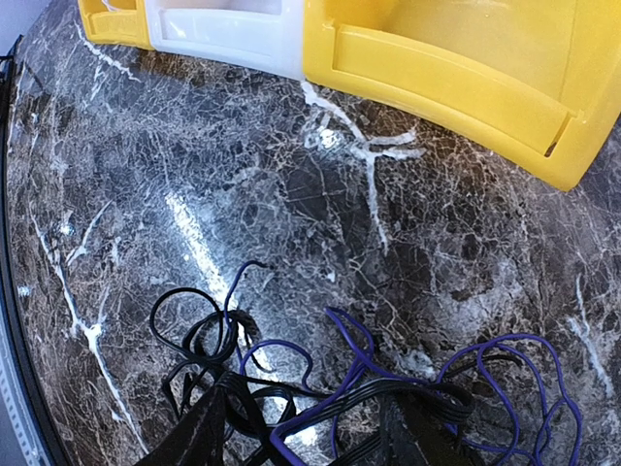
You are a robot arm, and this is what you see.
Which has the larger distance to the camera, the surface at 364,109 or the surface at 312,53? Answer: surface at 364,109
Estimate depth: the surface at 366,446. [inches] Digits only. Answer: 4.8
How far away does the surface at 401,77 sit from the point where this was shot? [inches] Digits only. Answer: 4.4
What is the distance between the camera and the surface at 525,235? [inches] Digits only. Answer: 4.7
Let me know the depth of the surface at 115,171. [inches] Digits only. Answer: 8.3
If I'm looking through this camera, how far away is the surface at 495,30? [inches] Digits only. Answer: 5.2
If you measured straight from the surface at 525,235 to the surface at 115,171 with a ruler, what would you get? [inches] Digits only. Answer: 9.9
